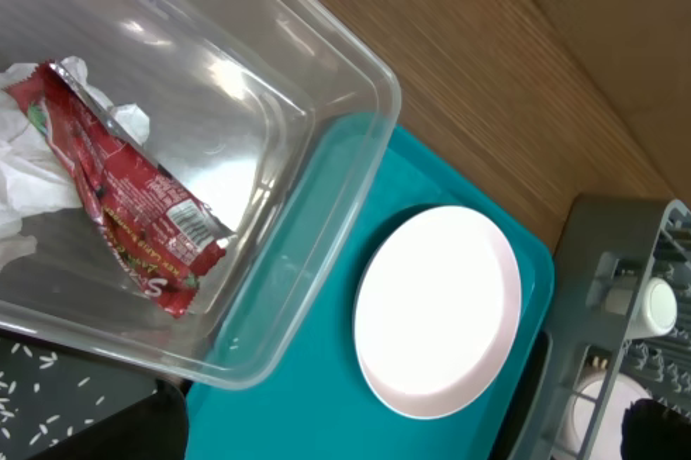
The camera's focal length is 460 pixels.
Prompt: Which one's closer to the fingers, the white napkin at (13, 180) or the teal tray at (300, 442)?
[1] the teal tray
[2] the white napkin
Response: [2] the white napkin

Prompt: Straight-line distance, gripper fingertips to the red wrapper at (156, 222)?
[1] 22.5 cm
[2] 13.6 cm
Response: [1] 22.5 cm

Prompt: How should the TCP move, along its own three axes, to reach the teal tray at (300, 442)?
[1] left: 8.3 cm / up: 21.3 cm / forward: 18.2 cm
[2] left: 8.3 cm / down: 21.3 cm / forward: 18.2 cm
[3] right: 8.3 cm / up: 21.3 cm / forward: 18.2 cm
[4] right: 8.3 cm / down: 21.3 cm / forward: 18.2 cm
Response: [2] left: 8.3 cm / down: 21.3 cm / forward: 18.2 cm

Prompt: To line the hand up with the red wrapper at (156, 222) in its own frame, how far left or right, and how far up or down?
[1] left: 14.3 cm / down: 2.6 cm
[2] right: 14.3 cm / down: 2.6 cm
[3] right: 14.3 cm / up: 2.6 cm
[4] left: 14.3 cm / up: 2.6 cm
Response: [1] left: 14.3 cm / down: 2.6 cm

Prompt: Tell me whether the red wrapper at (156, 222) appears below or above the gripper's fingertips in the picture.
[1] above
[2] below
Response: [1] above

